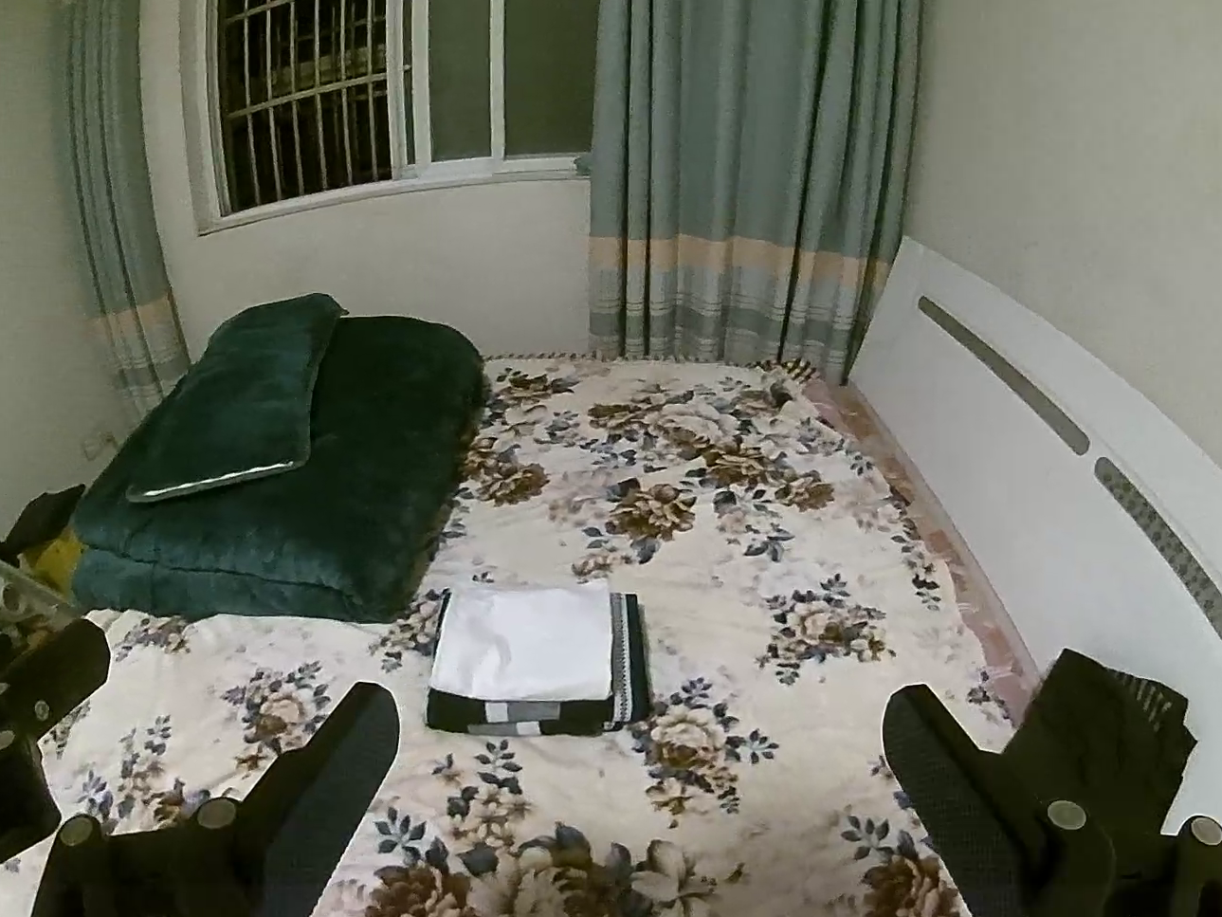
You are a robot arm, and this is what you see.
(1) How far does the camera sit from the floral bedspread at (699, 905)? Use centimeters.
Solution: ~56.1 cm
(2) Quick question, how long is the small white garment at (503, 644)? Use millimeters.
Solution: ~230 mm
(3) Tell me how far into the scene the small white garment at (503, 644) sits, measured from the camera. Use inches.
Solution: ~28.9 in
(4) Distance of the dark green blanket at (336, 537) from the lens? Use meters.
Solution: ~0.813 m
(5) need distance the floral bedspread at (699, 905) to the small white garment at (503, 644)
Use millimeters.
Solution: ~411 mm
